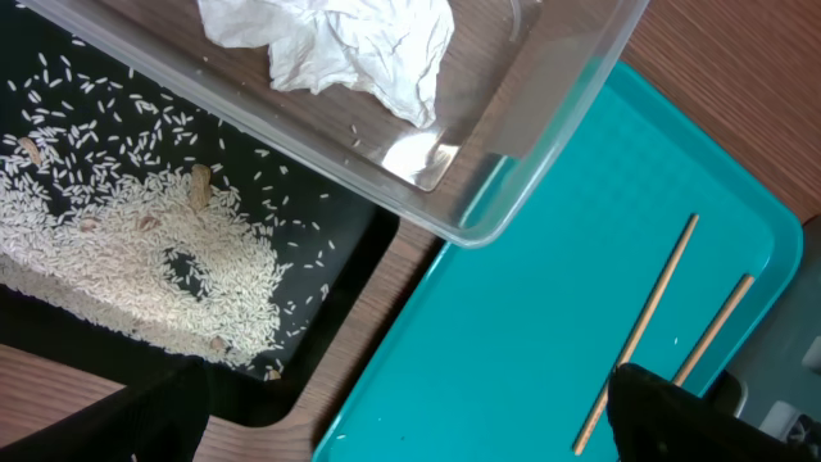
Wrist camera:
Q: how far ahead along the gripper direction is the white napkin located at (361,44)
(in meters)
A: 0.216 m.
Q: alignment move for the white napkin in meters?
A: Left by 0.032 m / up by 0.064 m.
